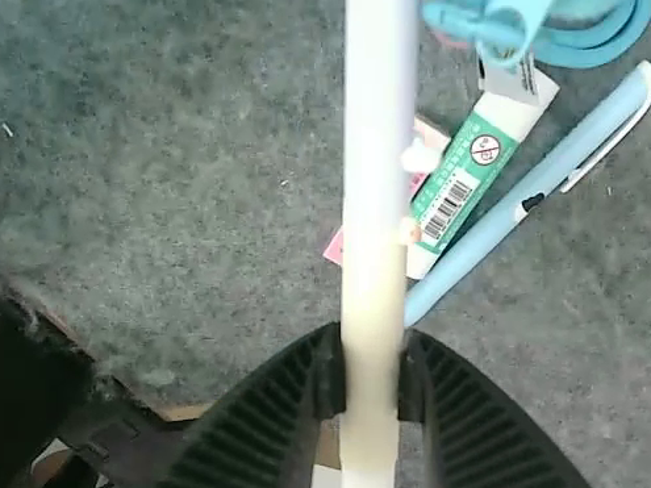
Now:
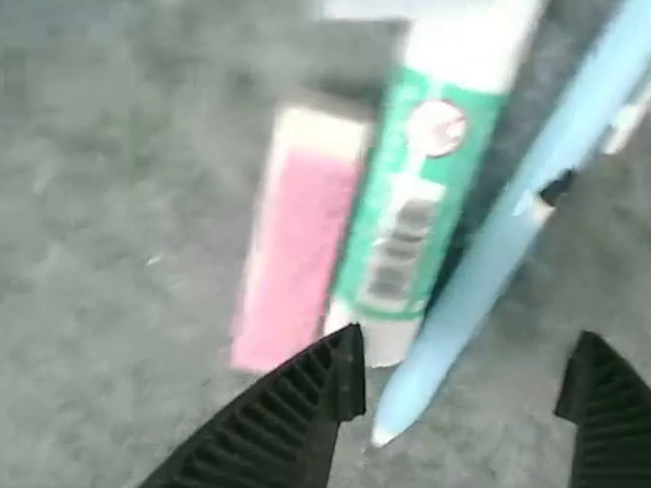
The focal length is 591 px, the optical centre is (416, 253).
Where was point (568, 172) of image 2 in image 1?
[540, 195]
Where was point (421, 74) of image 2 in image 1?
[484, 119]
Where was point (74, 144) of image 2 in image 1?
[268, 101]
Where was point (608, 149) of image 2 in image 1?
[562, 189]
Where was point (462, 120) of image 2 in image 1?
[497, 149]
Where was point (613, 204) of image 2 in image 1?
[556, 221]
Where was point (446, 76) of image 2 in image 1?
[496, 124]
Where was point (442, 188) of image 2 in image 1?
[477, 182]
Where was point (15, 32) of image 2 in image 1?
[263, 30]
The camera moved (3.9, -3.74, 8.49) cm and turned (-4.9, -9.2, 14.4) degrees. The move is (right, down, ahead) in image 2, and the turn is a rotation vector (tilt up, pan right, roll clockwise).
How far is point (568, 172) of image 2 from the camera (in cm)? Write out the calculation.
Match in image 1: (540, 195)
Lens distortion: small
With the camera's turn undone = (540, 195) rotated by (4.9, 9.2, -14.4) degrees = (619, 97)
Shift in y = 97 − 172 = -75 px
Pixels from centre = 97 − 253 = -156 px
Depth = (focal length × move down − pixels from centre × move ahead) ÷ shift = (591 × (-3.74) − (-156) × 8.49) ÷ (-75) = (-2210.34 − (-1324.44)) ÷ (-75) = -885.9 ÷ (-75) = 11.8 cm
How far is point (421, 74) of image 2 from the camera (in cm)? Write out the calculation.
Match in image 1: (484, 119)
Lens distortion: small
With the camera's turn undone = (484, 119) rotated by (4.9, 9.2, -14.4) degrees = (540, 35)
Shift in x = 540 − 421 = 119 px
Pixels from centre = 540 − 416 = 124 px
Depth = (focal length × move right − pixels from centre × move ahead) ÷ shift = (591 × 3.9 − 124 × 8.49) ÷ 119 = (2304.9 − 1052.76) ÷ 119 = 1252.14 ÷ 119 = 10.5 cm
